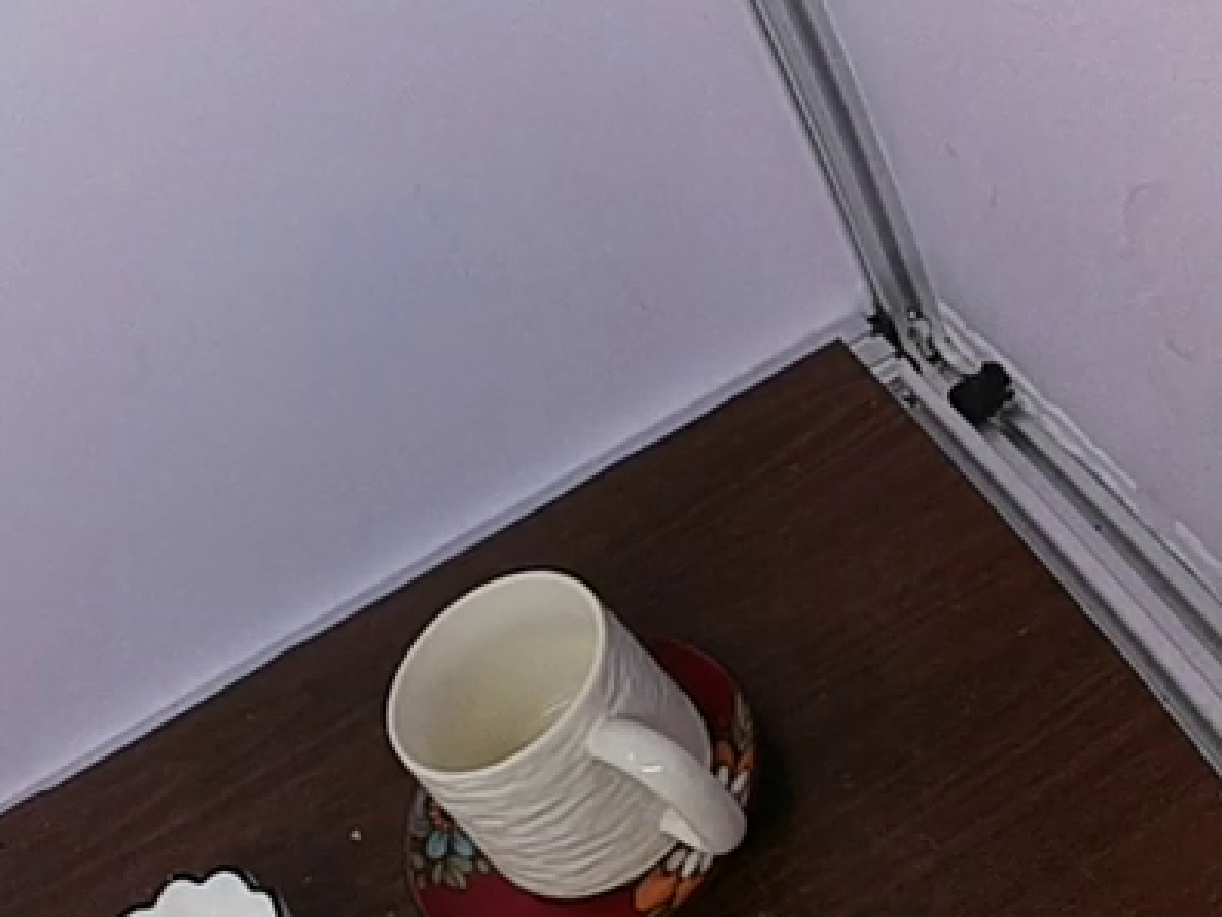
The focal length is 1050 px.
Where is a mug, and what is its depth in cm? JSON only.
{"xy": [526, 776], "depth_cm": 33.3}
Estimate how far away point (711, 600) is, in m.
0.479
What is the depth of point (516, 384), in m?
0.582
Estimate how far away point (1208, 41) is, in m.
0.225
